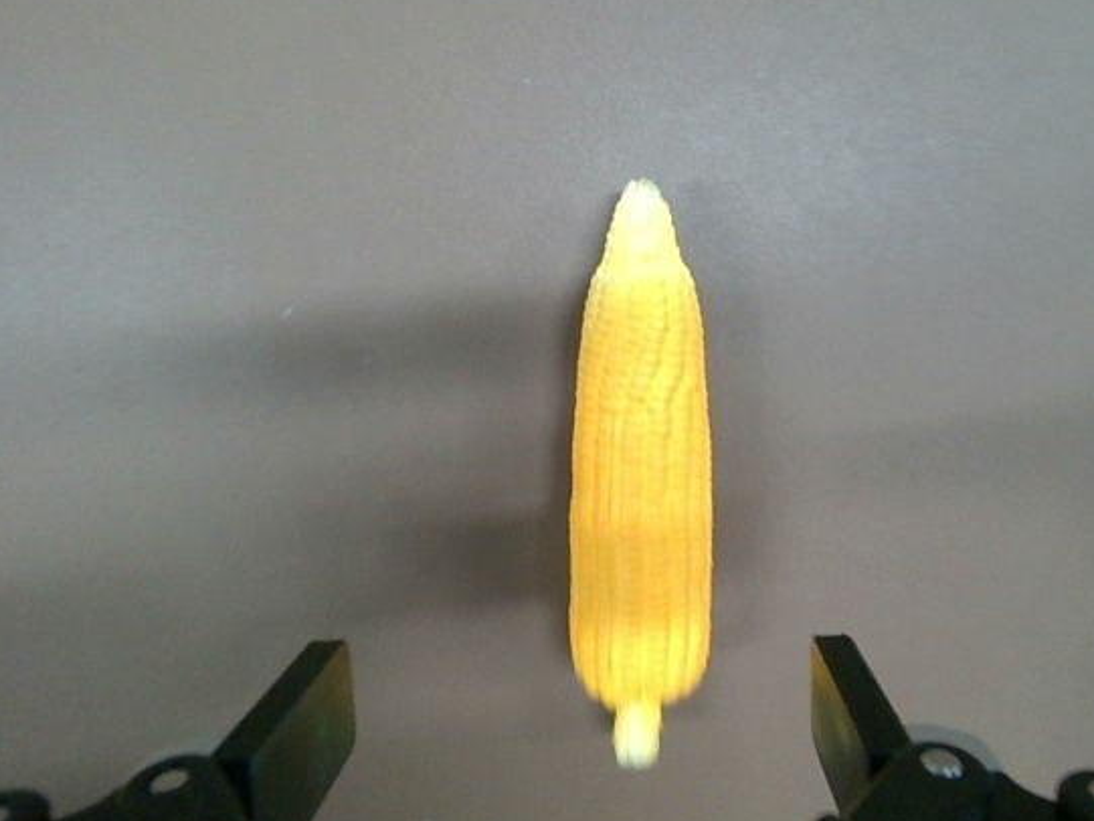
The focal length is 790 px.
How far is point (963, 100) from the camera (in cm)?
27.7
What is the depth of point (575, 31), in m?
0.270
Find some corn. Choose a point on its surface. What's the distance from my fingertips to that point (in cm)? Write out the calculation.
Where the fingertips would meet: at (584, 648), depth ≈ 16.4 cm
Corn: at (642, 435), depth ≈ 24.6 cm
Ahead = object depth - fingertip depth = 24.6 - 16.4 = 8.2 cm
Right of the fingertips ≈ 1.3 cm
Down from the fingertips ≈ -3.7 cm
Straight-line distance = √(ahead² + right² + down²) = √(8.2² + 1.3² + (-3.7)²) = 9.1 cm
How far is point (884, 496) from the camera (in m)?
0.298
